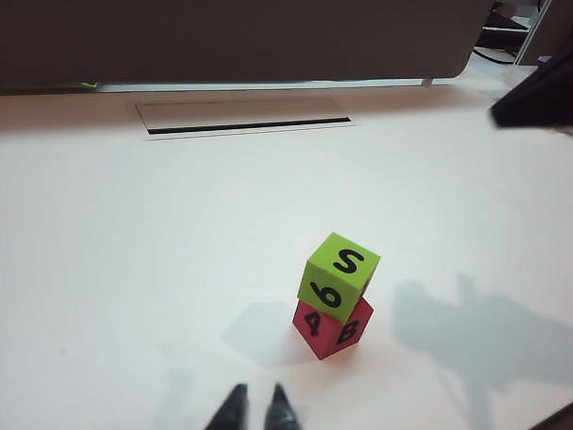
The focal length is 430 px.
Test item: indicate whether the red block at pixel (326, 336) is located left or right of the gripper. My answer: right.
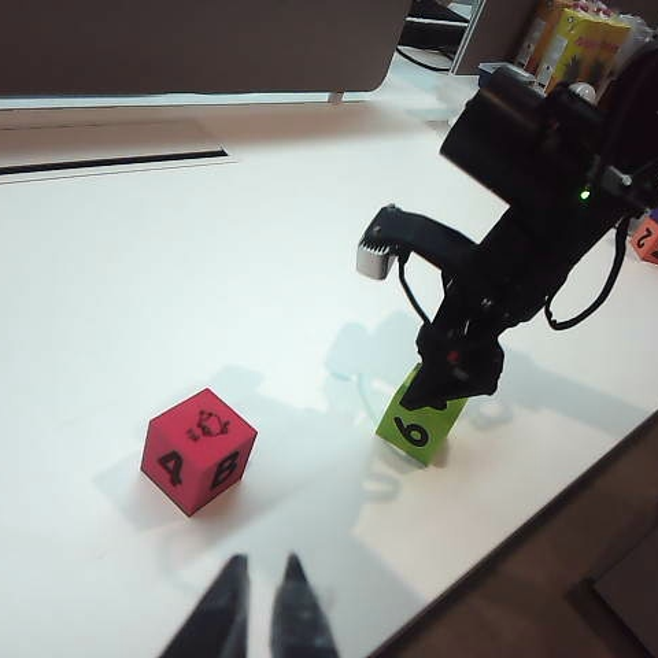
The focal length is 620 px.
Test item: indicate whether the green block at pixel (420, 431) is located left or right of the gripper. My answer: right.
